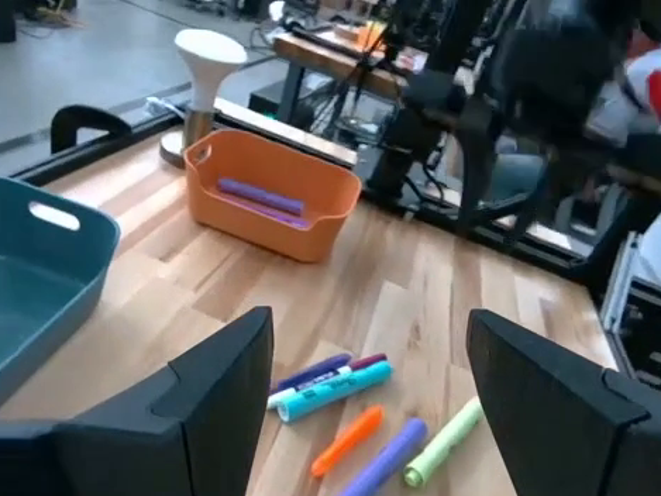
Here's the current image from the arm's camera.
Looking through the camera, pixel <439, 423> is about 42 cm away.
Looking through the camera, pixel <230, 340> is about 8 cm away.
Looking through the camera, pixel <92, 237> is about 40 cm away.
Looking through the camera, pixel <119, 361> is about 37 cm away.
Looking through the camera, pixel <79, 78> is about 320 cm away.
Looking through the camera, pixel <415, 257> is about 66 cm away.
